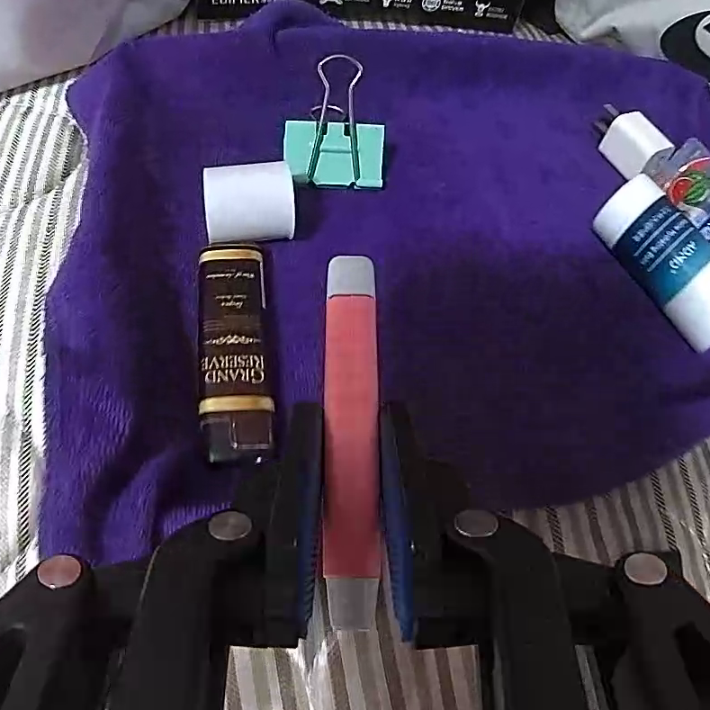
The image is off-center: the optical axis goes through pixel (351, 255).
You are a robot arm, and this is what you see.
Q1. Find the teal binder clip in the camera frame (x forward, y left, z up) and report its coordinates in centimetres.
A1. (22.1, 0.5, 5.1)

Q2. Estimate the camera-relative 3D coordinates of the white roll. Units: centimetres. Axes: x forward, y left, z up.
A2. (18.7, 3.3, 2.7)

Q3. Determine the vector, in centimetres, from the camera's origin to the blue-and-white bottle, with components along x forward, y left, z up.
A3. (19.5, -13.0, 0.9)

Q4. Compute the position of the brown tube relative to the camera in centimetres. Axis convention: x forward, y left, z up.
A4. (17.1, 3.5, -2.2)

